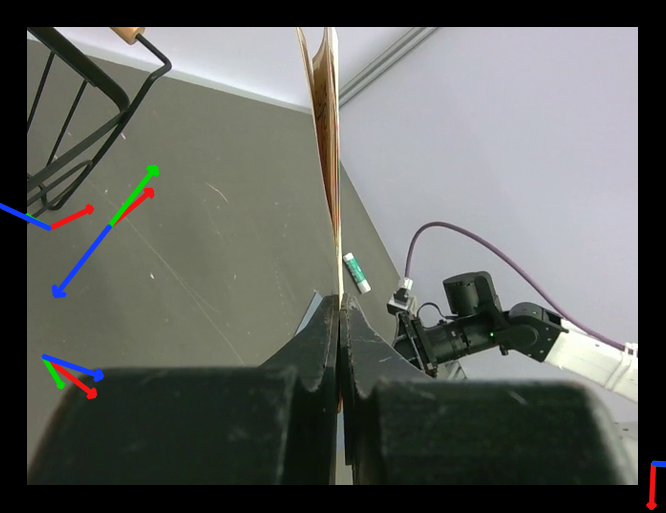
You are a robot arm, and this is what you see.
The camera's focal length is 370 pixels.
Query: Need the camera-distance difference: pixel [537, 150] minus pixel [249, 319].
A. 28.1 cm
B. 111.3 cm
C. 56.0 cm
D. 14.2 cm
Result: A. 28.1 cm
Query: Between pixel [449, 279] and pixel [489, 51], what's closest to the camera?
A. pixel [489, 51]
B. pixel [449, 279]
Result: B. pixel [449, 279]
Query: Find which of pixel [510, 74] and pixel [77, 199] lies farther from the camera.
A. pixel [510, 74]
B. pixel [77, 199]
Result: A. pixel [510, 74]
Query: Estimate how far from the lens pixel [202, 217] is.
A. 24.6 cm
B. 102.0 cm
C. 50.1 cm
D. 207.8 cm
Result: C. 50.1 cm
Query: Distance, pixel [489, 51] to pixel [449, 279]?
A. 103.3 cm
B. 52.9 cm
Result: B. 52.9 cm
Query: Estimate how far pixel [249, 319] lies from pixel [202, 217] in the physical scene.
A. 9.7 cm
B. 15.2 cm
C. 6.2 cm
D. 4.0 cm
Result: B. 15.2 cm
